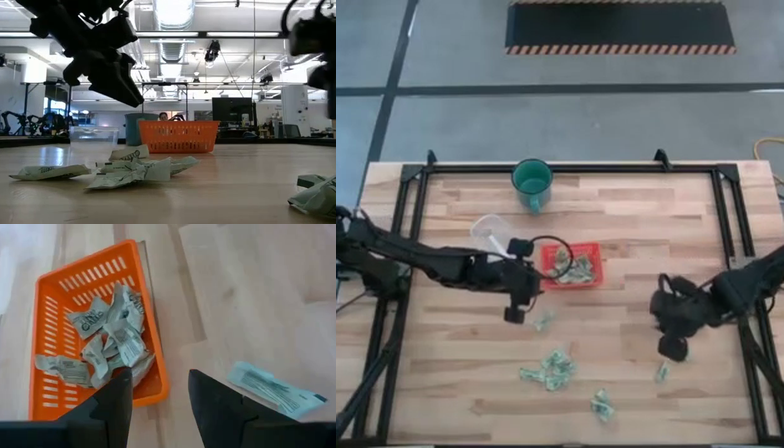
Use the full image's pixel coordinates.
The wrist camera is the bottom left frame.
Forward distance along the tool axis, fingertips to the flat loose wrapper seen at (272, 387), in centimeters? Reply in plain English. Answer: Along where the gripper points, the separation between its tips and the flat loose wrapper seen at (272, 387) is 4.2 centimeters.
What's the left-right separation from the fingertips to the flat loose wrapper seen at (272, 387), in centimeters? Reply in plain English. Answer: Centering the tool tip on the flat loose wrapper seen at (272, 387) calls for a sideways translation of 9.1 centimeters to the right.
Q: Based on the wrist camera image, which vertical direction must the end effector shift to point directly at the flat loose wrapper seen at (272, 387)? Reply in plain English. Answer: The gripper, to aim squarely at the flat loose wrapper seen at (272, 387), must move in the image down.
